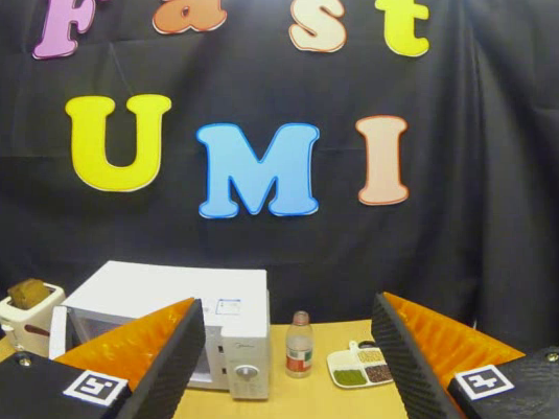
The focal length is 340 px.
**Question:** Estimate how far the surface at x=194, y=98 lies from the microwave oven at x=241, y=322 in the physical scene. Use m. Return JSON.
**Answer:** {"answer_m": 0.668}

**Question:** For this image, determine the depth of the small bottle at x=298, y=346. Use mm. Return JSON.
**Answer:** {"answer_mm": 658}

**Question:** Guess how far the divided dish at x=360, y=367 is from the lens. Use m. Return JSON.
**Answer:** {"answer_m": 0.704}

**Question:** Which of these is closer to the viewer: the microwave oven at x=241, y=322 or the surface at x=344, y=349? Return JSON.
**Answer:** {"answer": "microwave oven at x=241, y=322"}

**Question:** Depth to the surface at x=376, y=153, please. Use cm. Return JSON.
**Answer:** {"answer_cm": 96.2}

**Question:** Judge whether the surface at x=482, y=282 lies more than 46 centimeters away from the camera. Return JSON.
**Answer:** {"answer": true}

